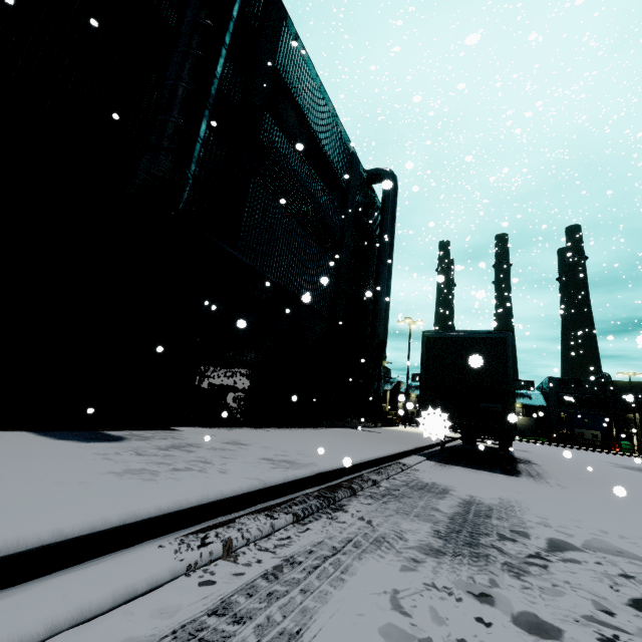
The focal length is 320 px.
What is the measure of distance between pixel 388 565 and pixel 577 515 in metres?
4.50

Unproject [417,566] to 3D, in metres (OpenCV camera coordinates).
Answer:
(0.78, 1.96, 2.57)

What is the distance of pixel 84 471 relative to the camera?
10.0ft

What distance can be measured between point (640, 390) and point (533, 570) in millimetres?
62445

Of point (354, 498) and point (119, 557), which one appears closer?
point (119, 557)

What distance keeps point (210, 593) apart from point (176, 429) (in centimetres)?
590

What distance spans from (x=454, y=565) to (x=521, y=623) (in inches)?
27.8

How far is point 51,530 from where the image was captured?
1772 millimetres

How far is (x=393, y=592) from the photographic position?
2.16m

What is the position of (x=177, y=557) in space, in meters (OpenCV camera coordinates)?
(-0.93, 1.53, 2.08)

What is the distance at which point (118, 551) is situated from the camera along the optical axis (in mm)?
2064

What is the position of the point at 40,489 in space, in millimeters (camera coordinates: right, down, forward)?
(-2168, 1299, 2482)

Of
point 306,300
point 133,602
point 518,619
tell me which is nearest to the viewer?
point 133,602

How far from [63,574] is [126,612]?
446 millimetres

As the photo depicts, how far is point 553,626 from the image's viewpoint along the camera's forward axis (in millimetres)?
2004

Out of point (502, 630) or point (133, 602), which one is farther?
point (502, 630)

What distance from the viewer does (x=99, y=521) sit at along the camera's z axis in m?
1.98

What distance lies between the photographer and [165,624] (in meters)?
1.60

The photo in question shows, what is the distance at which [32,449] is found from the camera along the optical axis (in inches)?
143

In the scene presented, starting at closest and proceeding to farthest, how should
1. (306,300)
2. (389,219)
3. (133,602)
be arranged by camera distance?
(133,602) → (306,300) → (389,219)

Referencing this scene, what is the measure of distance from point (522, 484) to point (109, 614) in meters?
8.51

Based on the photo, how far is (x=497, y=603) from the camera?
2.17 meters

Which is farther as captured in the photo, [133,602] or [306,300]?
[306,300]
